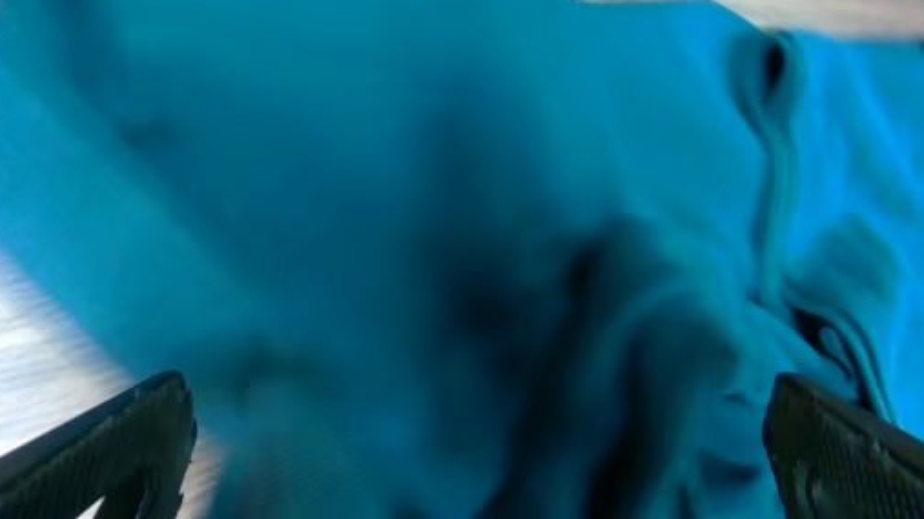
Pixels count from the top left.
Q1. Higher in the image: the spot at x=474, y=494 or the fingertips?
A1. In the image, the fingertips appear higher than the spot at x=474, y=494.

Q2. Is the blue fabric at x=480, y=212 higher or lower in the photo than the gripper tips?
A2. The blue fabric at x=480, y=212 is higher in the photo.

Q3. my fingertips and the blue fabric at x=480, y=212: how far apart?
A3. Distance is 6.8 centimeters.

